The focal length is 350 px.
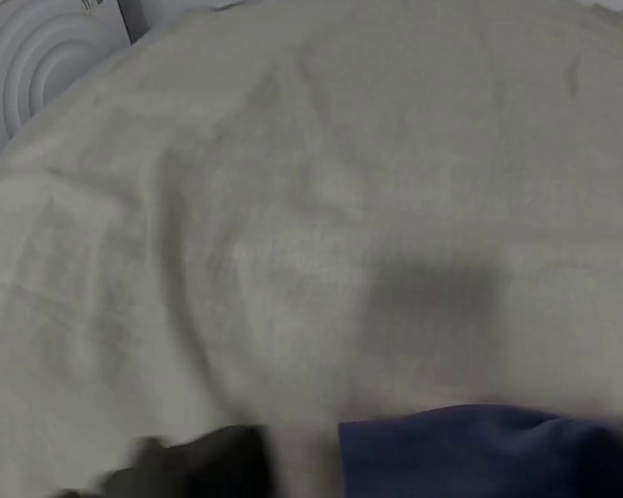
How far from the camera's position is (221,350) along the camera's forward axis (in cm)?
12.0

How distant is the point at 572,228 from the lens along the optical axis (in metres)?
0.114

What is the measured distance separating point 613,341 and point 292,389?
0.360 feet

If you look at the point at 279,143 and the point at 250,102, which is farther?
the point at 250,102

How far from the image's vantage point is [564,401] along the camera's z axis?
0.078m

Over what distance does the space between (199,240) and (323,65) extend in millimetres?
191

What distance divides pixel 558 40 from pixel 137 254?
0.415 m

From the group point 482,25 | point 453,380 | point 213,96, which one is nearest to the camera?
point 453,380

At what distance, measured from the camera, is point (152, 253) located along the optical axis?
0.531 feet

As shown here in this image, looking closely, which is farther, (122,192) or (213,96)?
(213,96)

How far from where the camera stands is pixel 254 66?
0.301 metres

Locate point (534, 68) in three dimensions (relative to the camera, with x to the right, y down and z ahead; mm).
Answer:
(166, -151, 215)

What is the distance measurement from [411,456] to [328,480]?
2.4cm

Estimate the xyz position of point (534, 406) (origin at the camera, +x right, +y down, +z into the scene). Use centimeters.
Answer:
(6.3, 4.8, 8.1)

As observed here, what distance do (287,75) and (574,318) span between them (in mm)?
263

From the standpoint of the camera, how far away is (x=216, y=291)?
0.450 ft

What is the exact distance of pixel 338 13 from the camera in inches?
16.22

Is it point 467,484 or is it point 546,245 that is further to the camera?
point 546,245

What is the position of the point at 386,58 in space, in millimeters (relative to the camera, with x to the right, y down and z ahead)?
(53, -159, 258)

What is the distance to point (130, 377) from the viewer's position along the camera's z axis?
0.406ft

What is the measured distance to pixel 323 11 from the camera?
1.433 ft

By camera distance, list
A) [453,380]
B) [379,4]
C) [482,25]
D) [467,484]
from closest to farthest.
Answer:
[467,484] < [453,380] < [482,25] < [379,4]

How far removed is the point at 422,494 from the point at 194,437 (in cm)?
7.4
